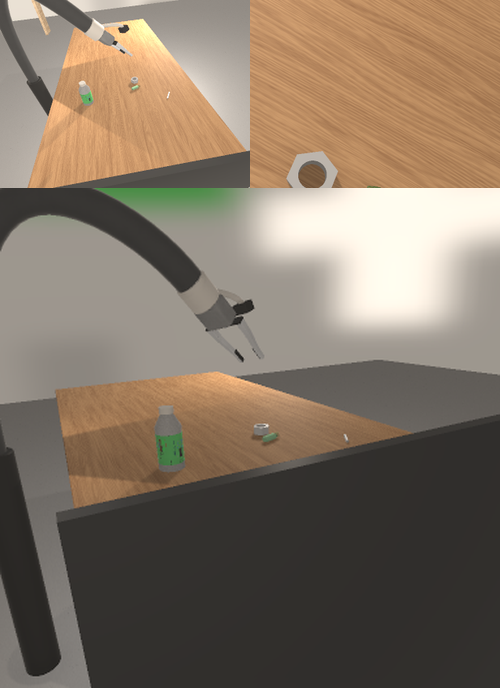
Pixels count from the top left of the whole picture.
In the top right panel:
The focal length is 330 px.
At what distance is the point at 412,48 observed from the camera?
0.36 meters

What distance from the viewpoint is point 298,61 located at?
0.33 metres

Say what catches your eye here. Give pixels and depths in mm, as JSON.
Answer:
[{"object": "nut", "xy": [315, 161], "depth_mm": 278}]

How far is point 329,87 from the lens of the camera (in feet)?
1.07

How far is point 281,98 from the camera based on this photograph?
0.31 meters

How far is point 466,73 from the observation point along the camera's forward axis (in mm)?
368

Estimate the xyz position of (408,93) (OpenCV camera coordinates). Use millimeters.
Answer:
(34, -1, 344)

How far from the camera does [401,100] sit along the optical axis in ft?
1.11

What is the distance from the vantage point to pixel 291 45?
0.34 m

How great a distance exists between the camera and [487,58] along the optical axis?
381 millimetres
